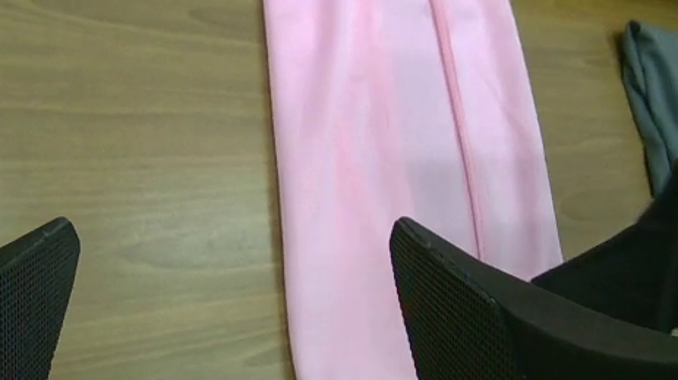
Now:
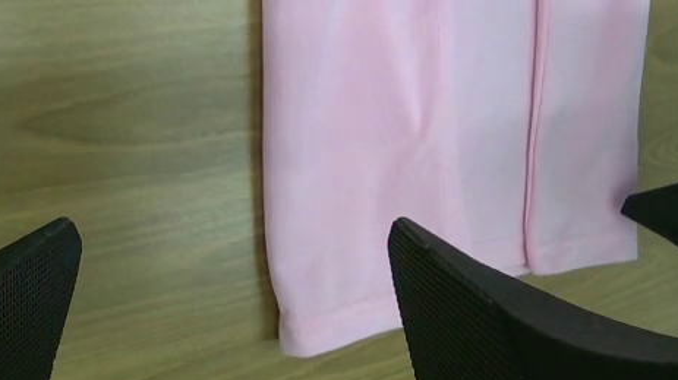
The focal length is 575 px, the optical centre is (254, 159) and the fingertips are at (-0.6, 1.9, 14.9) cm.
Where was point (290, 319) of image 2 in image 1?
out of view
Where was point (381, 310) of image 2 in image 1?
out of view
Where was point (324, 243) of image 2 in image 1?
[336, 349]
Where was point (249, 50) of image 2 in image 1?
[270, 205]
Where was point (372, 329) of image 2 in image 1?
out of view
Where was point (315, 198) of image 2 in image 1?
[325, 312]
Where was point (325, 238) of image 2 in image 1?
[337, 345]
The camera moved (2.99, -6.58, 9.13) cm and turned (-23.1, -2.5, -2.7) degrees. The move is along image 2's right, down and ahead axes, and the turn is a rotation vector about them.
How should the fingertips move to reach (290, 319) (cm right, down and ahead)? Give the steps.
In image 1: out of view, so can't triangulate
Depth by eye ≈ 26.7 cm
Right of the camera = (x - centre x) · depth / focal length = (290 - 254) · 26.7 / 575 = 1.7 cm
Down from the camera = (y - centre y) · depth / focal length = (319 - 159) · 26.7 / 575 = 7.4 cm
Offset = (right, down, depth) - fingertips = (1.7, 7.4, 26.7) - (-0.6, 1.9, 14.9) = (2.3, 5.5, 11.8) cm
Between the fingers? no
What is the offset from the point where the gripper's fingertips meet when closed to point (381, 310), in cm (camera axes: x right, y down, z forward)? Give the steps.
In image 1: out of view, so can't triangulate
Depth by eye ≈ 28.7 cm
Right of the camera = (x - centre x) · depth / focal length = (381 - 254) · 28.7 / 575 = 6.3 cm
Down from the camera = (y - centre y) · depth / focal length = (310 - 159) · 28.7 / 575 = 7.5 cm
Offset = (right, down, depth) - fingertips = (6.3, 7.5, 28.7) - (-0.6, 1.9, 14.9) = (6.9, 5.6, 13.8) cm
Between the fingers? no
